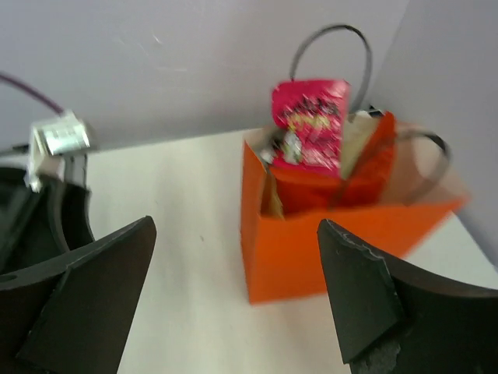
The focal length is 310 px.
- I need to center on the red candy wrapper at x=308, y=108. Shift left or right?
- right
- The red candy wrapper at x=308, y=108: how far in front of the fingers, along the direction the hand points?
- 18.5 centimeters
